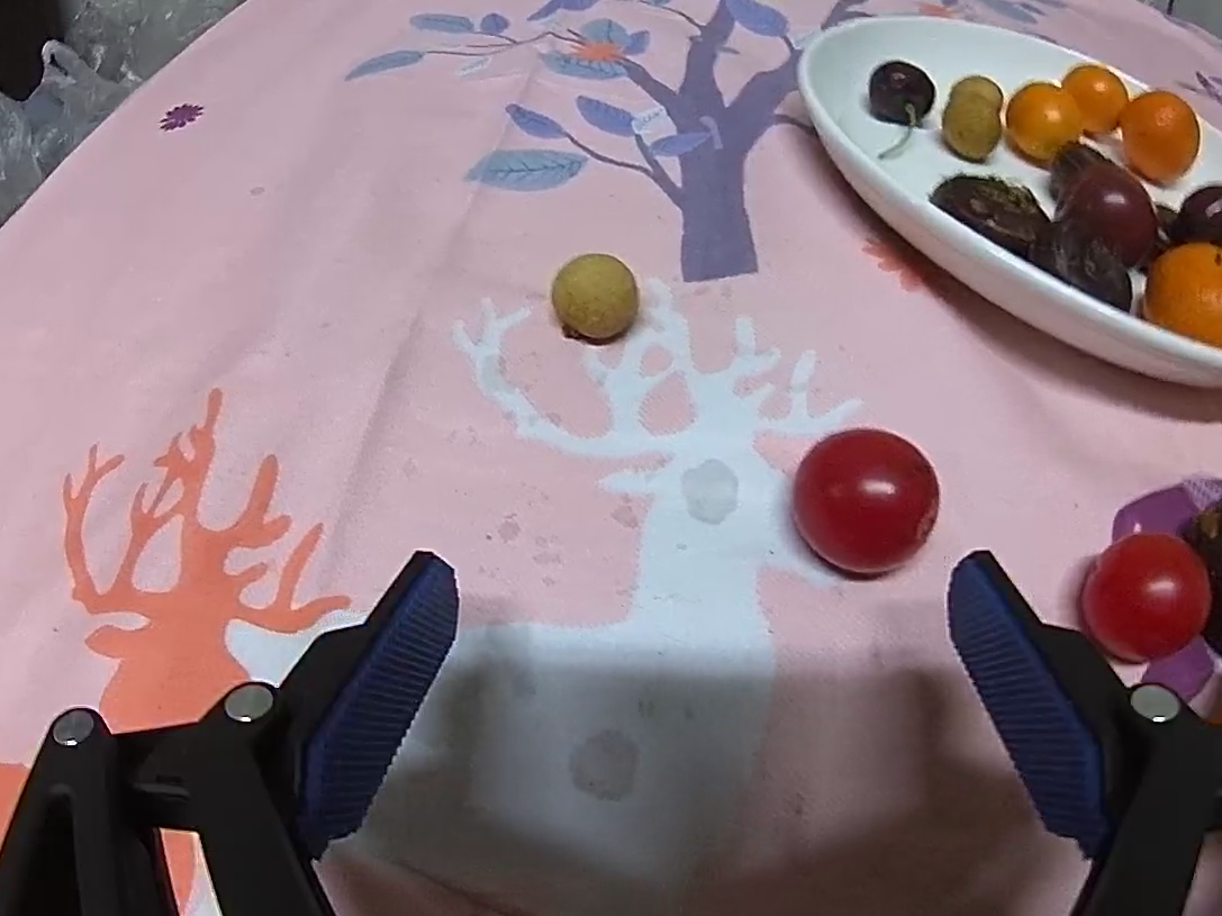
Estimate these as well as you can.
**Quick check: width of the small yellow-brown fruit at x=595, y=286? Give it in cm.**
Just about 2.3 centimetres.

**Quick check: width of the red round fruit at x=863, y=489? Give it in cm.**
Just about 3.1 centimetres.

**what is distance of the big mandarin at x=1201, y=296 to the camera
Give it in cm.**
I'd estimate 17.0 centimetres.

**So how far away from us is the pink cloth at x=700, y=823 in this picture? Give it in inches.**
I'd estimate 4.3 inches.

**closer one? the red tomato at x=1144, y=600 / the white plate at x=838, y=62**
That's the red tomato.

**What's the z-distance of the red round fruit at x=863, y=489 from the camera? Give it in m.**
0.135 metres or so.

